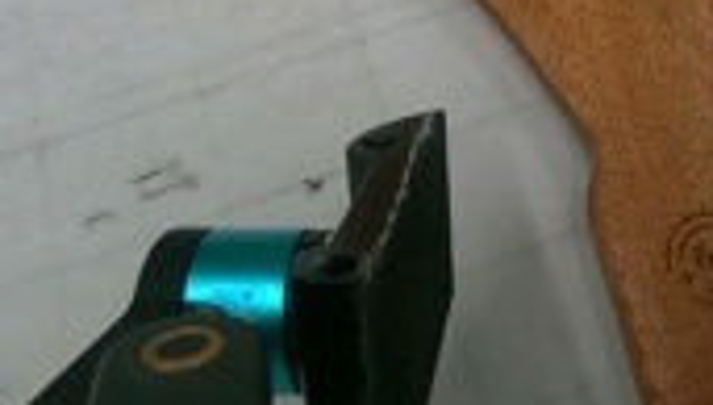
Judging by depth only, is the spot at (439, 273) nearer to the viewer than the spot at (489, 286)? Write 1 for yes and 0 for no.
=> 1
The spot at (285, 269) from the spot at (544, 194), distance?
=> 0.052 m
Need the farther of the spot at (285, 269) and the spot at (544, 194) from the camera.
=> the spot at (544, 194)
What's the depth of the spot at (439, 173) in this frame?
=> 0.092 m
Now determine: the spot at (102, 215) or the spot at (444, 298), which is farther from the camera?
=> the spot at (102, 215)
